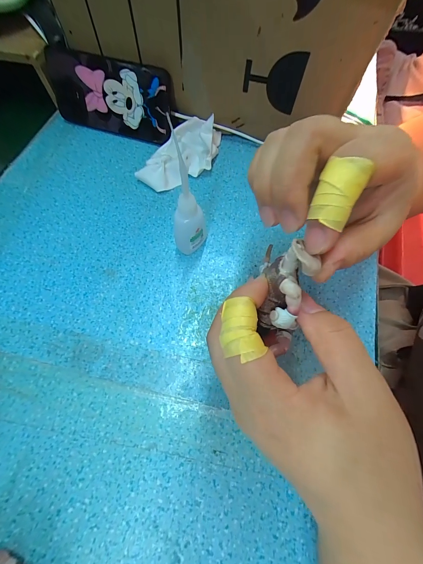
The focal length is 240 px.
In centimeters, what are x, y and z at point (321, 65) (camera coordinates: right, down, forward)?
(10.2, -20.1, 22.5)

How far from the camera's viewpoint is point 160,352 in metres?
0.208

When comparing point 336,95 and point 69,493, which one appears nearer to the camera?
point 69,493

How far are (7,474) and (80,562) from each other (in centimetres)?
7.6

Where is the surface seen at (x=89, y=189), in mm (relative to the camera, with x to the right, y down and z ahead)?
(-142, -107, 281)

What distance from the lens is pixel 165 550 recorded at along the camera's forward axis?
0.157m

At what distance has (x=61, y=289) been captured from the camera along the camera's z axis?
230 millimetres

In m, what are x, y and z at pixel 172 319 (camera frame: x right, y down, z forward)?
(-0.035, 0.035, 0.220)

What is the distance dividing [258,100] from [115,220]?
0.205 metres

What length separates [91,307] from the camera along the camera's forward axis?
223 mm

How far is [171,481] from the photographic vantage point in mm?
172

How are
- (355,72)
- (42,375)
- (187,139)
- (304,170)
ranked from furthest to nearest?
1. (187,139)
2. (355,72)
3. (42,375)
4. (304,170)

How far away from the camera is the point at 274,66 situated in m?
0.235

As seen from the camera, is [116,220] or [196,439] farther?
[116,220]

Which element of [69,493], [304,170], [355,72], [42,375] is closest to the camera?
[304,170]

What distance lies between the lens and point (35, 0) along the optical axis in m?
0.304

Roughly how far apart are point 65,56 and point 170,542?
1.520 ft

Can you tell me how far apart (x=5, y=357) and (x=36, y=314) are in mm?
40

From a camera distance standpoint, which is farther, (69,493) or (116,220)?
(116,220)

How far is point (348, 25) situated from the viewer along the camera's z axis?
0.199 meters

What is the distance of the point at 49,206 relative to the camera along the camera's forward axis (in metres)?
0.269

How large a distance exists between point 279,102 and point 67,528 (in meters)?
0.408

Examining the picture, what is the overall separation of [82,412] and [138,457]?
0.056m
